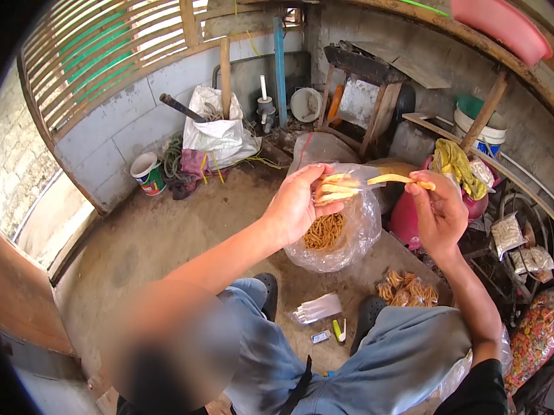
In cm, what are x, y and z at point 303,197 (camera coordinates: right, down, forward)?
(3.5, -1.3, 27.5)

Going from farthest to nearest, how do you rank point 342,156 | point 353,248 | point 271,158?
point 271,158 → point 342,156 → point 353,248

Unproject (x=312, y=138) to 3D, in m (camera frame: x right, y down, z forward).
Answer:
(0.175, -0.352, 1.027)

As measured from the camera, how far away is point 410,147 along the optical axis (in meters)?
0.968

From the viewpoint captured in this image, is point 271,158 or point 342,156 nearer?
point 342,156

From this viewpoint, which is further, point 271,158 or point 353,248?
point 271,158

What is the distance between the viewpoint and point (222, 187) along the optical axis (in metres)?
1.093

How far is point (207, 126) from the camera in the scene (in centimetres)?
90.9

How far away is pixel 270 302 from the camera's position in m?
0.701

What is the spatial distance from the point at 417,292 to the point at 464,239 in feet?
1.773

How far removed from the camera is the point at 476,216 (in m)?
0.589

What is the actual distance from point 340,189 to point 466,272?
0.239m

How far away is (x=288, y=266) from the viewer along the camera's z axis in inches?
32.79

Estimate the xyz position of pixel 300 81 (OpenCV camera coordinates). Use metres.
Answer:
(0.162, -1.020, 1.495)

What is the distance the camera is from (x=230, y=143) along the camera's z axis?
1.068m

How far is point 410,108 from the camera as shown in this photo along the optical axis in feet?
3.262

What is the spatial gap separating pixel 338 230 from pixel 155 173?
3.208 feet

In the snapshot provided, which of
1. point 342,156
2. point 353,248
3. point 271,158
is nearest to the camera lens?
point 353,248

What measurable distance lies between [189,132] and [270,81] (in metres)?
0.709

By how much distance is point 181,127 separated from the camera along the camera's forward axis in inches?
46.65

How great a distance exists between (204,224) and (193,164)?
1.046ft

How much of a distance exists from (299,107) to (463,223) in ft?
4.801
